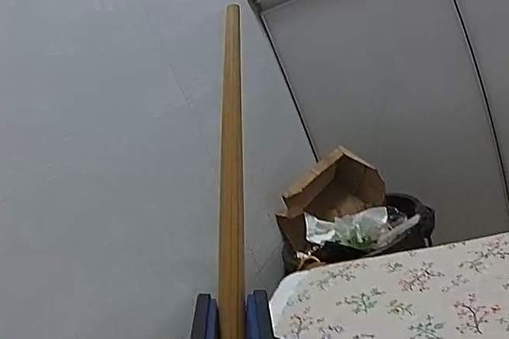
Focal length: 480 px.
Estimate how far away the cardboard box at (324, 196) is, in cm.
89.6
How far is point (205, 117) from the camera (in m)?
0.77
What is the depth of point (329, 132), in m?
1.03
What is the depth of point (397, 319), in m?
0.49
